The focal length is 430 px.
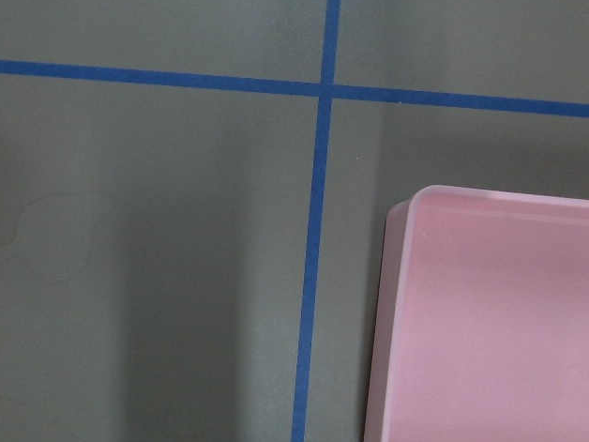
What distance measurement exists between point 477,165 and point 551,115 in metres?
0.066

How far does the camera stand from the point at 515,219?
31.9 centimetres

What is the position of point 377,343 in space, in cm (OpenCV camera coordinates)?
(5.7, 8.4, 29.8)

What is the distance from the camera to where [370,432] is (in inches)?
11.31

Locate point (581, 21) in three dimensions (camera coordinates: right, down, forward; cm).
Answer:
(21.2, -14.8, 31.7)

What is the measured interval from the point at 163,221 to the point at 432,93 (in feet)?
0.732

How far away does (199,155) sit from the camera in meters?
0.327

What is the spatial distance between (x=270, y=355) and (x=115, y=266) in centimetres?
13.6

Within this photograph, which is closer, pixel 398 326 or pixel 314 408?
pixel 398 326

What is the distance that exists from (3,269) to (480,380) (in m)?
0.373

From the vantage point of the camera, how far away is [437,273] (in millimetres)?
323

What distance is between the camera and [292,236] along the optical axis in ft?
1.075

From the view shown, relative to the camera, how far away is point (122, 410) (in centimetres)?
33.6

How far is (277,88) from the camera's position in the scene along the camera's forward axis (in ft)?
1.061

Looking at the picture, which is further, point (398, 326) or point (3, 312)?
point (3, 312)

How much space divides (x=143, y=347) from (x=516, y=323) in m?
0.282

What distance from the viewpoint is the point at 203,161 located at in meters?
0.327

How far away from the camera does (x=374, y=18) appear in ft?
1.050

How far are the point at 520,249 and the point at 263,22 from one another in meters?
0.255

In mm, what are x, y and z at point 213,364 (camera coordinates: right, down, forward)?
(-62, 110, 333)
